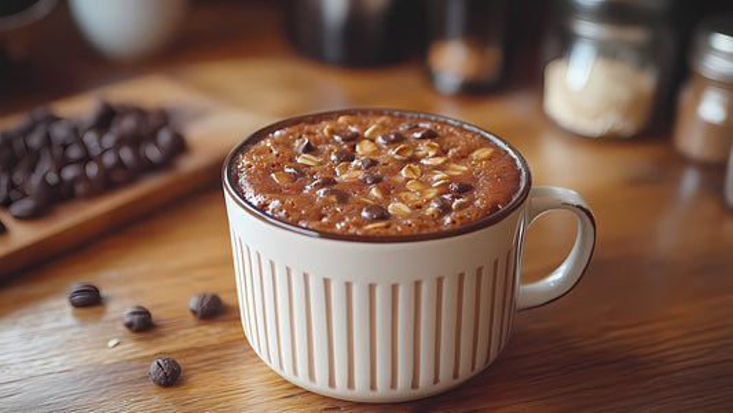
depth of the white ceramic mug at (391, 295) ... 0.352 m
the brown rim of mug at (409, 237) camera depth ... 0.344 m
depth to the mug handle at (572, 259) ... 0.396 m
camera depth of the spot at (283, 296) ... 0.361 m
the mug handle at (572, 259) distance from the spot at (217, 215) ... 0.183 m
the spot at (307, 219) camera depth ... 0.358 m
